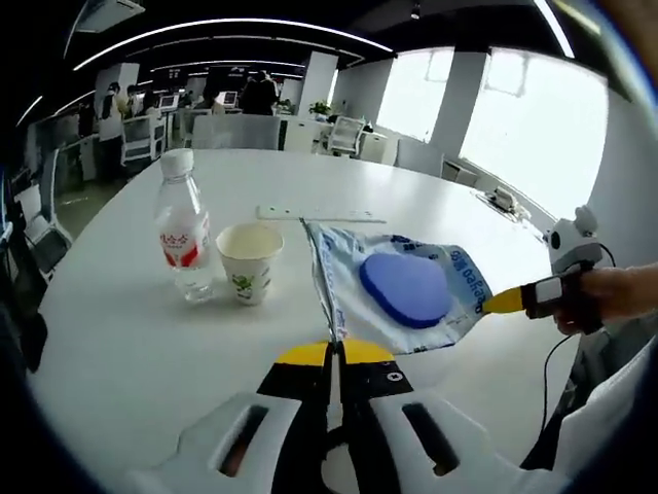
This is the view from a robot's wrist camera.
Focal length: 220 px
Which is closer: the long ruler at (321,214), the paper cup at (250,262)?
Answer:
paper cup
Which of the surface at (244,362) or the surface at (450,91) is the shorter distance from the camera?
Answer:
surface at (244,362)
In the actual world, the paper cup at (250,262) is how far from the long ruler at (321,214), in m? Number only.
Answer:
0.286
Which one is closer up, the surface at (502,294) or the surface at (205,305)?
Answer:
surface at (502,294)
Say the depth of the surface at (477,361). Give it in m. Number only.
Answer:
0.227
What is the distance between the surface at (223,253) and the surface at (244,362), measured point to point, in m? Number only.
Answer:
0.112
